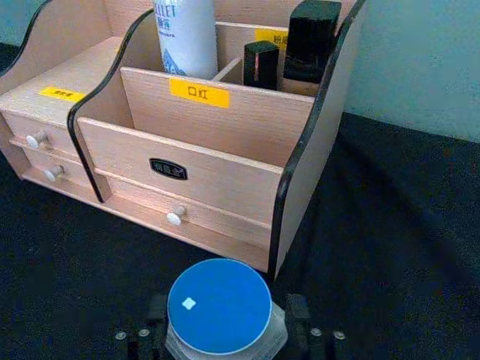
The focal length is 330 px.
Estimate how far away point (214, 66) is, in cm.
26.4
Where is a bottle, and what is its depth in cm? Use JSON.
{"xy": [185, 21], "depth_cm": 22.9}
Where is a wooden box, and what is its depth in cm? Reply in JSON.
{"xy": [212, 163], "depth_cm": 20.4}
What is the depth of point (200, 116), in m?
0.26
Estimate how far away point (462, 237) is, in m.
0.25
